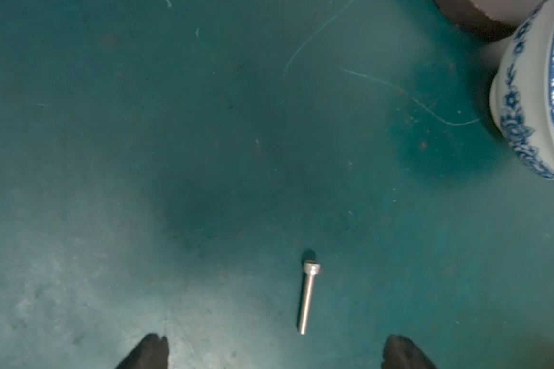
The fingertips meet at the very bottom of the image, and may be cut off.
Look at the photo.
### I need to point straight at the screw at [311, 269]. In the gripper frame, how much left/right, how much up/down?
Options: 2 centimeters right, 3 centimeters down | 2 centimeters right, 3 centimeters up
2 centimeters right, 3 centimeters down

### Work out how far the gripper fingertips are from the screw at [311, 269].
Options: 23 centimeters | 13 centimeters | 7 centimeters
7 centimeters

